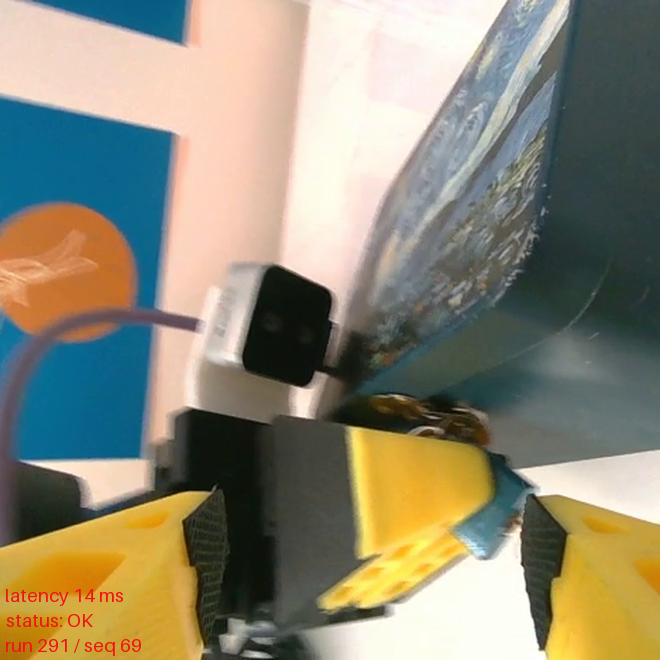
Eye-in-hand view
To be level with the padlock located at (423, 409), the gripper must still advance 0.07 m.
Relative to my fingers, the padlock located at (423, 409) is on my right.
